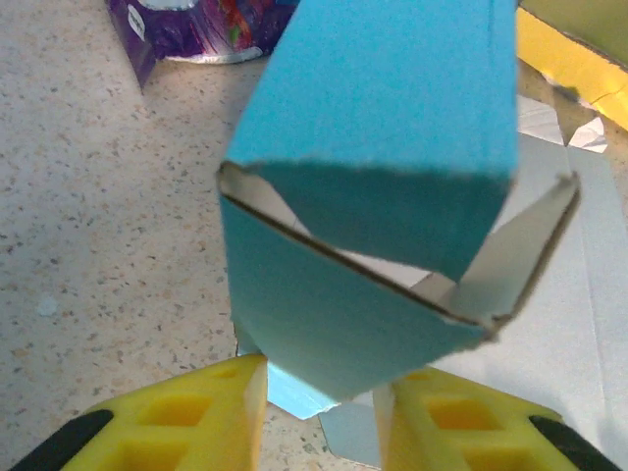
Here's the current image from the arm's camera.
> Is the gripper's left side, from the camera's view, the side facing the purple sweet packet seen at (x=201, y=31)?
yes
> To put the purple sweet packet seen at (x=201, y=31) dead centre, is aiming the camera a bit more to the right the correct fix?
no
